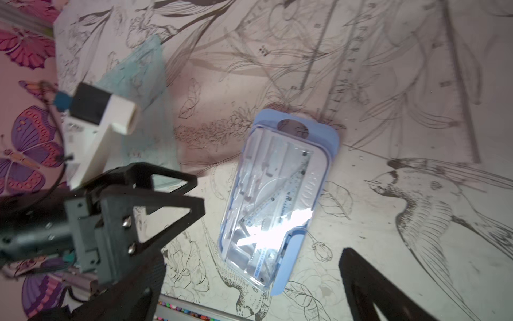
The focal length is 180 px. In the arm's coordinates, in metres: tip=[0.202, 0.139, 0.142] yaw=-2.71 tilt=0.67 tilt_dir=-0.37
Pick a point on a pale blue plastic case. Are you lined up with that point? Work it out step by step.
Pale blue plastic case: pixel (284, 163)
Where the gripper would land, going straight down: (305, 205)
Offset right in the image ≈ -0.025 m
Offset up in the image ≈ 0.043 m
Image right, in the arm's axes = (cos(yaw), sin(yaw)) = (cos(-2.71), sin(-2.71)) = (-0.908, -0.418)
Image up, in the arm's axes = (-sin(yaw), cos(yaw)) = (0.418, -0.908)
Move = offset right × image right + offset up × image up = -0.025 × (-0.908, -0.418) + 0.043 × (0.418, -0.908) = (0.041, -0.029) m
Target = tip + move = (0.202, 0.139) + (0.041, -0.029) = (0.243, 0.110) m
Distance to move = √(0.041² + (-0.029)²) = 0.050 m
Lined up (within 0.02 m)? 0.050 ≥ 0.02, so no
